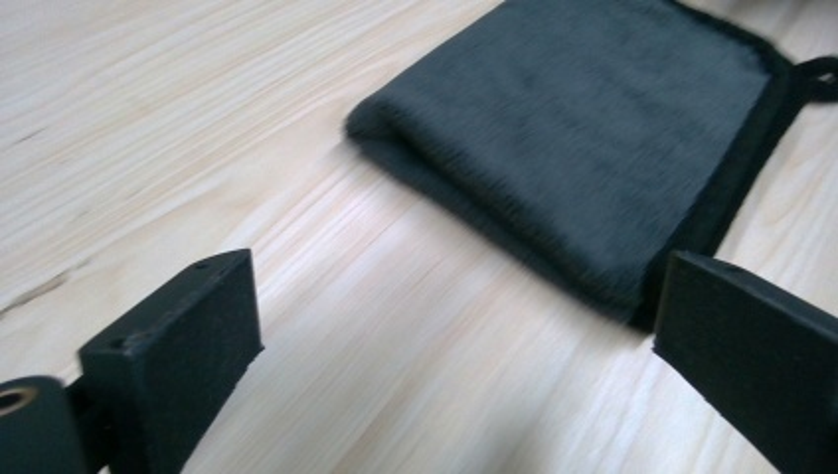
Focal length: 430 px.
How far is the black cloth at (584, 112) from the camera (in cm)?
20.7
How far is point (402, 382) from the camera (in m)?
0.141
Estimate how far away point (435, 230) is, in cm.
17.5
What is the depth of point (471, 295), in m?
0.160
